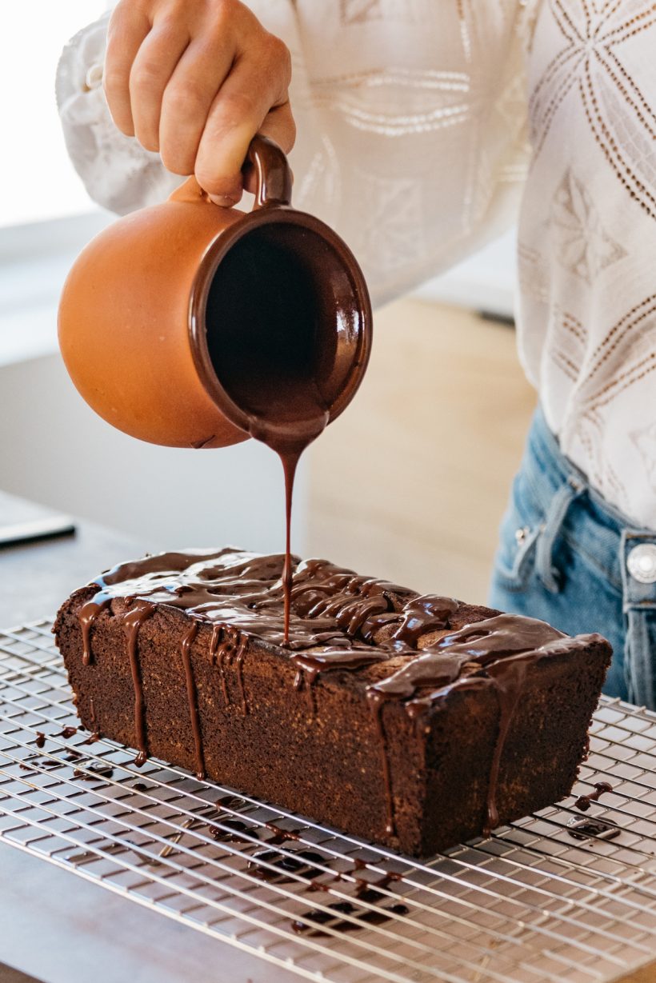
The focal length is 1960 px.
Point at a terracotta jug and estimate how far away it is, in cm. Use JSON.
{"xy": [213, 313], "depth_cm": 76.6}
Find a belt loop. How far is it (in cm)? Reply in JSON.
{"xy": [554, 530], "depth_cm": 94.9}
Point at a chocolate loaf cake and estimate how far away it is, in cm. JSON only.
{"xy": [334, 694], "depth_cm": 77.6}
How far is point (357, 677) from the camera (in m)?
0.772
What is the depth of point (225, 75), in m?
0.770
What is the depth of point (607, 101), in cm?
88.5
